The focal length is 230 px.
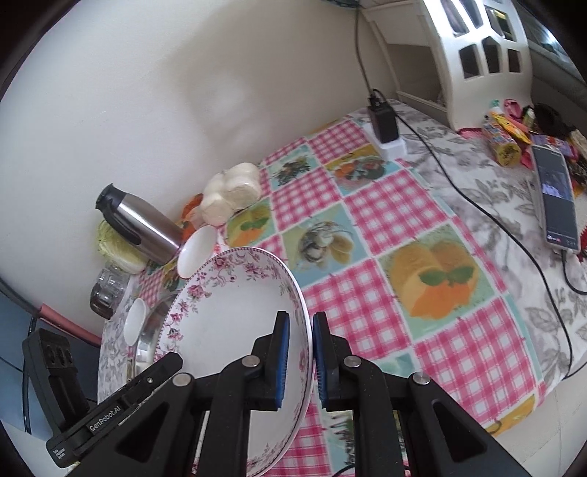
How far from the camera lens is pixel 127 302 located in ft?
1.967

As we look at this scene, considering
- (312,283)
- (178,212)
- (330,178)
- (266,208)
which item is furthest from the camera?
(178,212)

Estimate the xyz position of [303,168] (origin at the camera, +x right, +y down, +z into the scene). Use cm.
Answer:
(1.3, -19.6, 46.4)

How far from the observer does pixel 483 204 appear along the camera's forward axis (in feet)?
0.761

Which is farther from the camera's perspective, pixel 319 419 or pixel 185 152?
pixel 185 152

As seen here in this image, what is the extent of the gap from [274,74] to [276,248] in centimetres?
45.6

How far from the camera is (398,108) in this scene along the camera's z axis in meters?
0.431

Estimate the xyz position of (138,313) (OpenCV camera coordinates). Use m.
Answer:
(-0.389, 0.135, 0.438)

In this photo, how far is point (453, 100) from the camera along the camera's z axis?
0.871ft

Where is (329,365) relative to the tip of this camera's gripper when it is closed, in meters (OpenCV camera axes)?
(0.010, 0.003, -0.053)

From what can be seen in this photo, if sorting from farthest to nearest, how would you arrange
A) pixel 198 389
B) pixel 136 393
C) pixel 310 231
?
1. pixel 310 231
2. pixel 136 393
3. pixel 198 389

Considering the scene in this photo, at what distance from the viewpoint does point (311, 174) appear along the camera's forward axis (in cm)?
43.7

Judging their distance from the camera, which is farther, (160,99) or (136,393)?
(160,99)

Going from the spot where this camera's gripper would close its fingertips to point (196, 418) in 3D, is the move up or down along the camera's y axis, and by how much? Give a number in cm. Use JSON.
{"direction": "down", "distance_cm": 1.9}

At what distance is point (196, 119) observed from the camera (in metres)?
0.476

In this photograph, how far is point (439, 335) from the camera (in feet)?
0.648

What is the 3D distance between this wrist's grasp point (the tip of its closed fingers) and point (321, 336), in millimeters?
37

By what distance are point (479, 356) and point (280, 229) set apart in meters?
0.356

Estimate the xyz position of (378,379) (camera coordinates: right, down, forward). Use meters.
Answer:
(0.027, 0.041, 0.065)

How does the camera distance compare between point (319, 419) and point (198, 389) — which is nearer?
point (198, 389)

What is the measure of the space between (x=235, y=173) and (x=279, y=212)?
0.144 metres

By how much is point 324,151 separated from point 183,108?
0.394 meters

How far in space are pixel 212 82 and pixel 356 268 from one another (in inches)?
21.93

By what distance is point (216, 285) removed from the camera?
0.198 metres

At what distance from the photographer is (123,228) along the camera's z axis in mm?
406

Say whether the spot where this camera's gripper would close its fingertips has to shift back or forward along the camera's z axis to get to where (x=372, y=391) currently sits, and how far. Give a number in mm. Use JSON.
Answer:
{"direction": "back", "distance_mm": 70}

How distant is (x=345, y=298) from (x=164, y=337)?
215 millimetres
